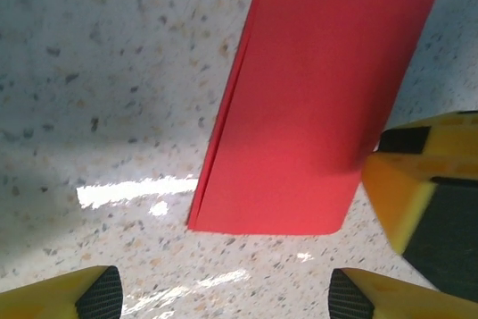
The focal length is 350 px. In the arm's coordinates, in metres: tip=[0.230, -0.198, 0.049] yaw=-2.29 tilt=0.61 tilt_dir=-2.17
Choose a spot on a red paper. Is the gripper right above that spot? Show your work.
Red paper: pixel (339, 12)
Spot straight below the gripper: (161, 216)
Offset right in the picture ≈ 0.079 m
Offset up in the picture ≈ 0.066 m
Picture right, in the arm's axes = (cos(yaw), sin(yaw)) = (cos(-2.29), sin(-2.29)) = (-0.659, -0.752)
Picture up, in the arm's axes = (-sin(yaw), cos(yaw)) = (0.752, -0.659)
Move = offset right · picture right + offset up · picture up = 0.079 · (-0.659, -0.752) + 0.066 · (0.752, -0.659) = (-0.002, -0.103) m
New position = tip + move = (0.230, -0.198) + (-0.002, -0.103) = (0.228, -0.301) m
Length of the move = √((-0.002)² + (-0.103)²) = 0.103 m
Lined up (within 0.02 m)? 0.103 ≥ 0.02, so no
